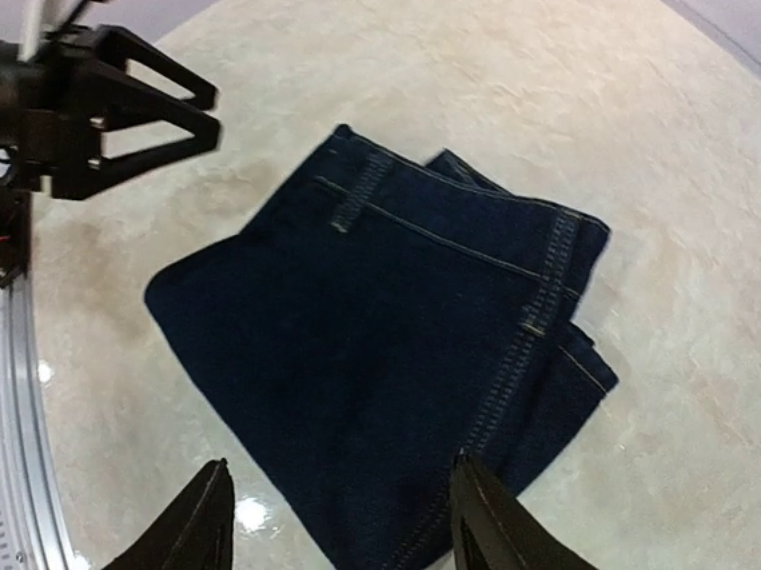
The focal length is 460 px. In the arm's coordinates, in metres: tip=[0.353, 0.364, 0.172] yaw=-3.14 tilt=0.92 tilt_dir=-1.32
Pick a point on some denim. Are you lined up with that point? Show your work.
Denim: at (374, 335)
Going straight down, the gripper lands at: (427, 463)
Error right in the image: about -0.025 m
Error up in the image: about 0.073 m
Image right, in the arm's axes = (cos(yaw), sin(yaw)) = (cos(-3.14), sin(-3.14)) = (-1.000, -0.002)
Image up, in the arm's axes = (-sin(yaw), cos(yaw)) = (0.002, -1.000)
Move = error right * image right + error up * image up = -0.025 * (-1.000, -0.002) + 0.073 * (0.002, -1.000) = (0.025, -0.073) m
Goal = tip + move = (0.353, 0.364) + (0.025, -0.073) = (0.378, 0.291) m
Length of the move = sqrt(0.025^2 + (-0.073)^2) = 0.077 m
Lined up (within 0.02 m)? 0.077 >= 0.02, so no
